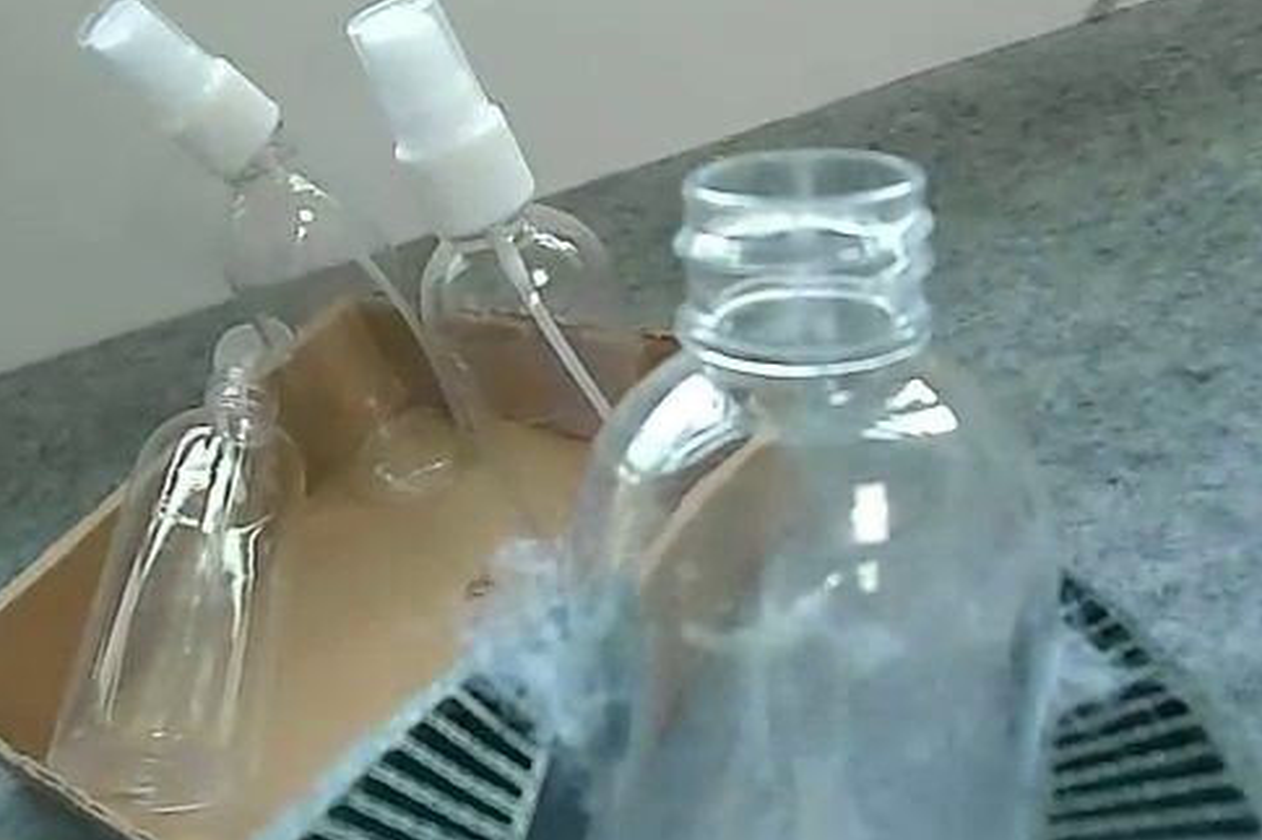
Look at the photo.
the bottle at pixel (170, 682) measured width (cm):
4.2
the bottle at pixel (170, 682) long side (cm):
11.9
